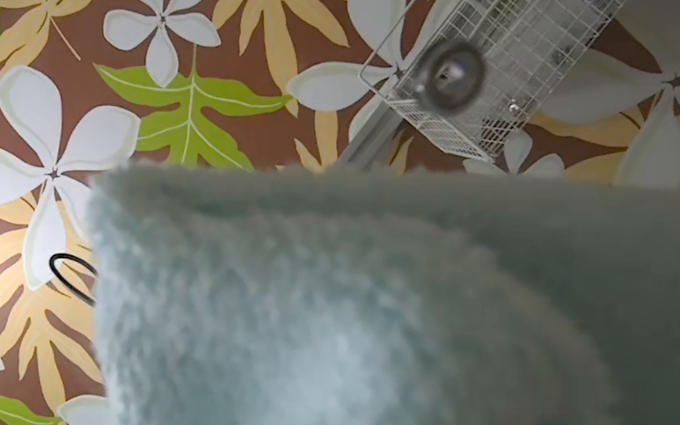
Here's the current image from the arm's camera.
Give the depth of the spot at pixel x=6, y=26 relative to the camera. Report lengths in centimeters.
73.1

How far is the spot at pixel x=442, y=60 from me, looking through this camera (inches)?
27.5

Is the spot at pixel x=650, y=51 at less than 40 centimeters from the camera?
No.

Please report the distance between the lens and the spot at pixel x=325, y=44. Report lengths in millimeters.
736

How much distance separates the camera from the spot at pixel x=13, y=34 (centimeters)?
73.1

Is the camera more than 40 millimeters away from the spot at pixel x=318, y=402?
Yes.

